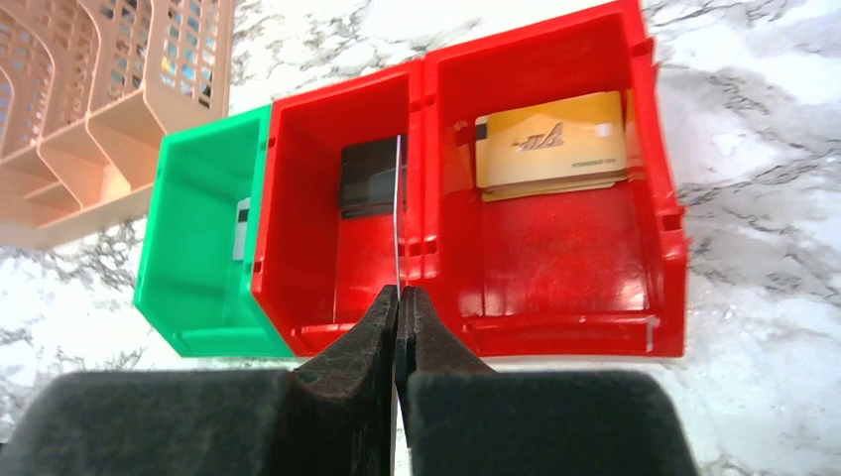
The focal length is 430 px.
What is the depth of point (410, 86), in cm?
26.1
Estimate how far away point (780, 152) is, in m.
0.239
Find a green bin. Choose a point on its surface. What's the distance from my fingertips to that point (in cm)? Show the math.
Where the fingertips would meet: at (403, 294), depth: about 14.9 cm
Green bin: at (196, 304), depth: about 35.9 cm
Forward = object depth - fingertip depth = 35.9 - 14.9 = 21.0 cm
Right of the fingertips: about -18.4 cm
Down from the fingertips: about 3.5 cm
Distance = sqrt(forward^2 + right^2 + down^2) = sqrt(21.0^2 + (-18.4)^2 + 3.5^2) = 28.1 cm
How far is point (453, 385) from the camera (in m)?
0.033
